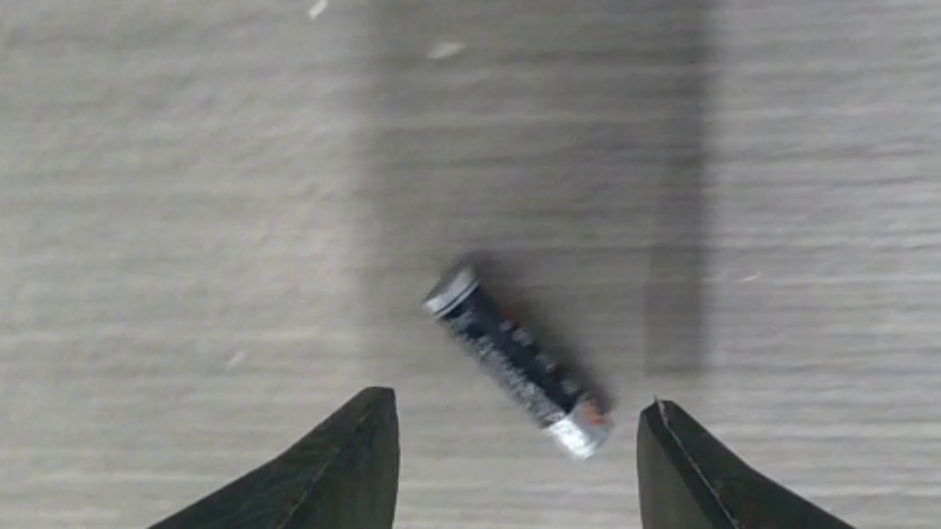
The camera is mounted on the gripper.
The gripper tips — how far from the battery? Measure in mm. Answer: 15
